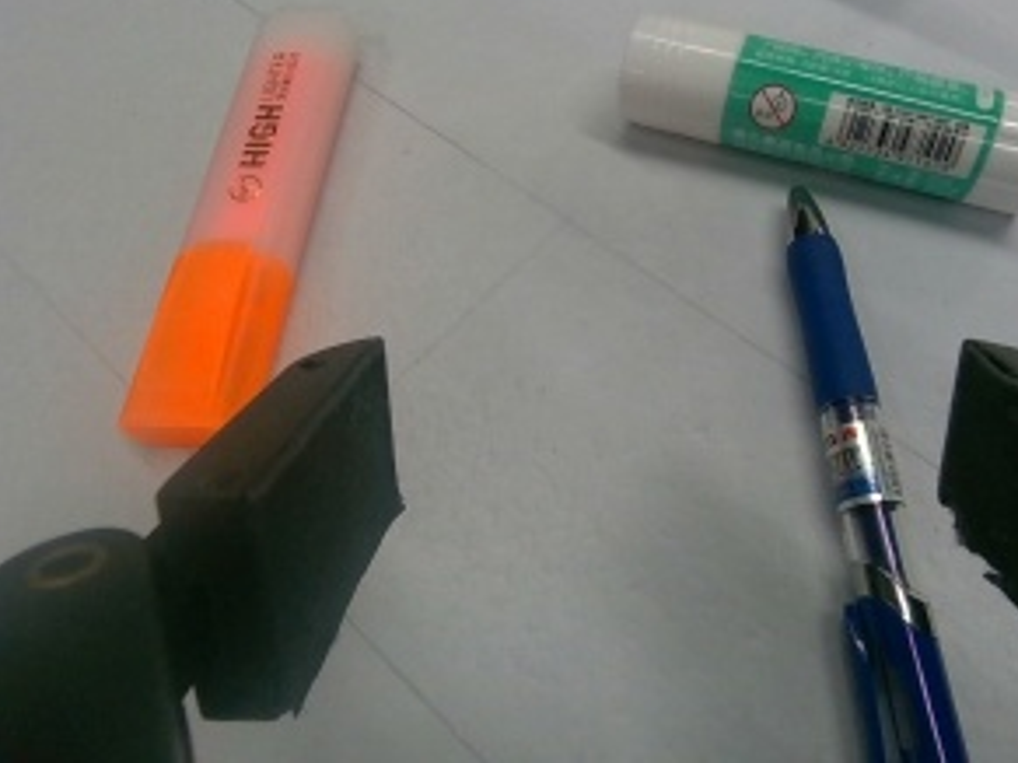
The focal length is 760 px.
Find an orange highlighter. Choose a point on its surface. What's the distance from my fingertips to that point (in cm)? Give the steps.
Where the fingertips would meet: at (659, 400), depth ≈ 11.2 cm
Orange highlighter: at (243, 222), depth ≈ 16.4 cm
Ahead = object depth − fingertip depth = 16.4 − 11.2 = 5.2 cm
Right of the fingertips ≈ -8.6 cm
Down from the fingertips ≈ -3.5 cm
Straight-line distance = √(ahead² + right² + down²) = √(5.2² + (-8.6)² + (-3.5)²) = 10.6 cm
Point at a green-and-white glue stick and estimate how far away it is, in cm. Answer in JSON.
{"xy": [844, 113], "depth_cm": 16.4}
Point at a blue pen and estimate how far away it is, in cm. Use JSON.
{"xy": [855, 449], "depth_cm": 13.9}
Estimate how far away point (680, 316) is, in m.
0.165
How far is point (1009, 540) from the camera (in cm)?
8.5
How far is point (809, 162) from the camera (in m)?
0.174
